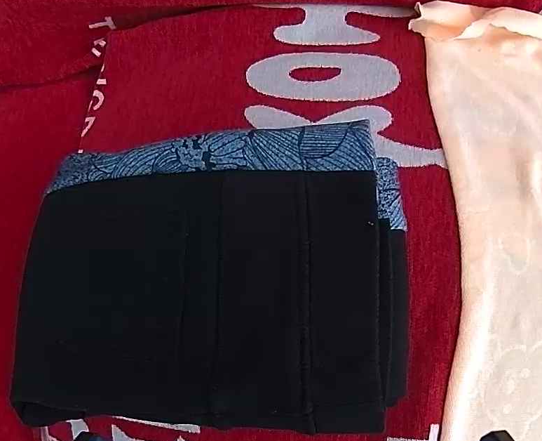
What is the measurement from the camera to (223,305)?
25.2 cm

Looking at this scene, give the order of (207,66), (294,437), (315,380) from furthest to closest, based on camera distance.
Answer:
(207,66) → (294,437) → (315,380)

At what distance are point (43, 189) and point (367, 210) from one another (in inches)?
13.24

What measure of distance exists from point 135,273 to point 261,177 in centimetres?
10.2

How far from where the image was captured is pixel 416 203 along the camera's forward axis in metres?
0.32

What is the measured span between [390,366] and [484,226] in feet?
0.44

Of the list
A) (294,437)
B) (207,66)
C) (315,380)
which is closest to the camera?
(315,380)

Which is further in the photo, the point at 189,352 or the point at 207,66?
the point at 207,66

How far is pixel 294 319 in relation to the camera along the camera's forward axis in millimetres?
241

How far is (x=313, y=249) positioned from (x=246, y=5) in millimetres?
295

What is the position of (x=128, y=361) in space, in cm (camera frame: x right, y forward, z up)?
(-9.1, 25.1, -8.6)

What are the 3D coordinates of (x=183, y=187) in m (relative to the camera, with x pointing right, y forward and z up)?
(-0.058, 0.282, 0.023)

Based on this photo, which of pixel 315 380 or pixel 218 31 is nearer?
pixel 315 380

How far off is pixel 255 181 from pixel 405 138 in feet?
0.47

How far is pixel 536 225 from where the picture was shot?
29.3 centimetres

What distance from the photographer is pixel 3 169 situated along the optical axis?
0.42m

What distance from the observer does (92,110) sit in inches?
17.54

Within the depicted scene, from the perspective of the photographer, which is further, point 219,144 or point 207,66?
point 207,66

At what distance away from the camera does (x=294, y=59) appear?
0.39 metres

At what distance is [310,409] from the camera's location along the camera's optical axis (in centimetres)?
22.1

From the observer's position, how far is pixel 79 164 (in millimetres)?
310

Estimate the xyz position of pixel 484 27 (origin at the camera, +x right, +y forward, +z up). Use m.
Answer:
(0.198, 0.352, 0.197)

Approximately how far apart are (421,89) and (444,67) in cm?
3.5
